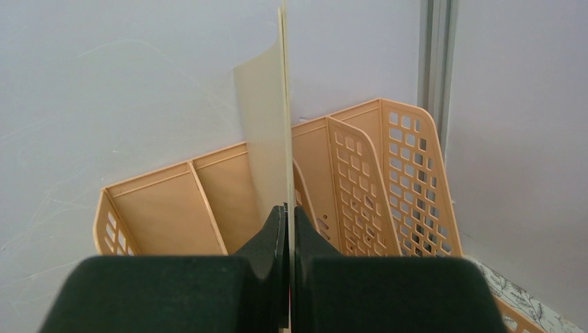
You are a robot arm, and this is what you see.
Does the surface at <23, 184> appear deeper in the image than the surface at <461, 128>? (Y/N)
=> N
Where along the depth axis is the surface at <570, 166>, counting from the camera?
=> It's 30.6 cm away.
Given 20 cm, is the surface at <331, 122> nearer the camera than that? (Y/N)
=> N
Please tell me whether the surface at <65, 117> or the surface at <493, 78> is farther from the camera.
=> The surface at <493, 78>, by depth.
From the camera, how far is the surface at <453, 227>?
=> About 33.3 cm from the camera.
